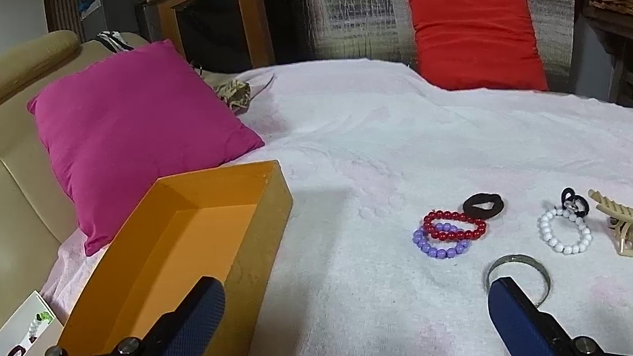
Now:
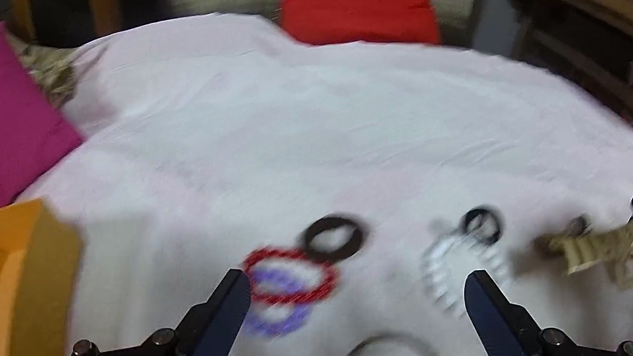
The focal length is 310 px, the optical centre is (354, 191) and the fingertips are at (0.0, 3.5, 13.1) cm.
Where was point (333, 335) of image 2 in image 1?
[482, 257]
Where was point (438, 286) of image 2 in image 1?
[548, 234]
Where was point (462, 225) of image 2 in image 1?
[562, 204]
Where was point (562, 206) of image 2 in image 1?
[632, 200]
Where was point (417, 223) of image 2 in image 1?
[534, 202]
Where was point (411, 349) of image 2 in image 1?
[532, 266]
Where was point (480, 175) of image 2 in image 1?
[575, 178]
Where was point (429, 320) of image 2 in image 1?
[542, 251]
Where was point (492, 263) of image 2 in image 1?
[581, 226]
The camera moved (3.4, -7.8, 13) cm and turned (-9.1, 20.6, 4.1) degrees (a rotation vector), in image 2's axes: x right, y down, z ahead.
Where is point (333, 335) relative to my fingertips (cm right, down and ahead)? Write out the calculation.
In image 1: (482, 257)
Lens distortion: small
With the camera's turn undone = (482, 257) rotated by (9.1, -20.6, -4.1) degrees = (365, 199)
Shift in y = 199 - 335 = -136 px
Pixels from centre = 199 - 191 = 8 px
Depth = (focal length * move down - pixels from centre * move ahead) / shift = (310 * (-7.8) - 8 * 13) / (-136) = (-2418 - 104) / (-136) = -2522 / (-136) = 18.5 cm
Right of the camera ≈ -1.3 cm
Down from the camera ≈ 9.3 cm
From the fingertips = (right, down, depth) - fingertips = (-1.3, 9.3, 18.5) - (0.0, 3.5, 13.1) = (-1.3, 5.8, 5.4) cm
Would closing now pinch that exact spot? no
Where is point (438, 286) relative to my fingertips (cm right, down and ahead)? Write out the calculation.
In image 1: (548, 234)
Lens distortion: noticeable, but triangulation still works here
With the camera's turn undone = (548, 234) rotated by (9.1, -20.6, -4.1) degrees = (417, 173)
Shift in y = 173 - 286 = -113 px
Pixels from centre = 173 - 191 = -18 px
Depth = (focal length * move down - pixels from centre * move ahead) / shift = (310 * (-7.8) - (-18) * 13) / (-113) = (-2418 - (-234)) / (-113) = -2184 / (-113) = 19.3 cm
Right of the camera ≈ 5.6 cm
Down from the camera ≈ 6.4 cm
From the fingertips = (right, down, depth) - fingertips = (5.6, 6.4, 19.3) - (0.0, 3.5, 13.1) = (5.6, 2.9, 6.2) cm
Would closing now pinch that exact spot? no
